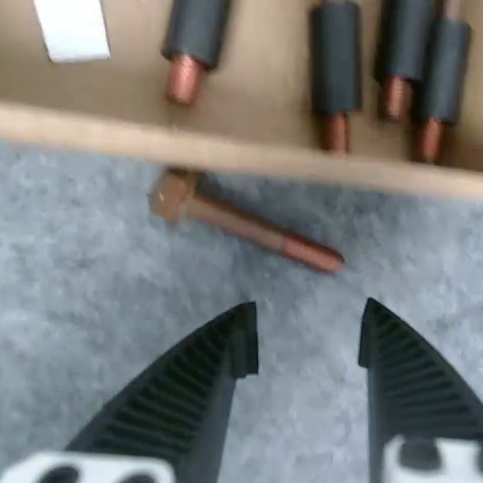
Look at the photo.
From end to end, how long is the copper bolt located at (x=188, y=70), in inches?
Approximately 0.5 in.
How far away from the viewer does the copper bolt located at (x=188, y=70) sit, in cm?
Roughly 14.1 cm.
